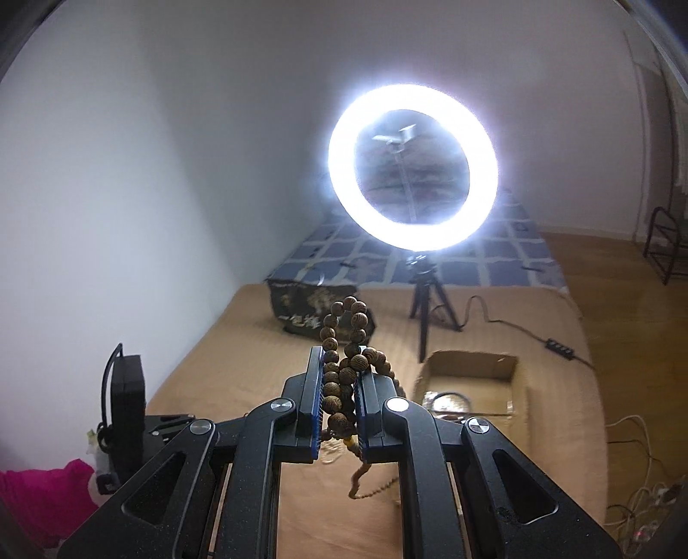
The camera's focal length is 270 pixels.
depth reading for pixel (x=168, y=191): 23.0 inches
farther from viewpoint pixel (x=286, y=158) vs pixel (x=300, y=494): pixel (x=286, y=158)
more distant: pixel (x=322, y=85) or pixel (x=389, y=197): pixel (x=322, y=85)
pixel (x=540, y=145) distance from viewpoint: 41.3 inches
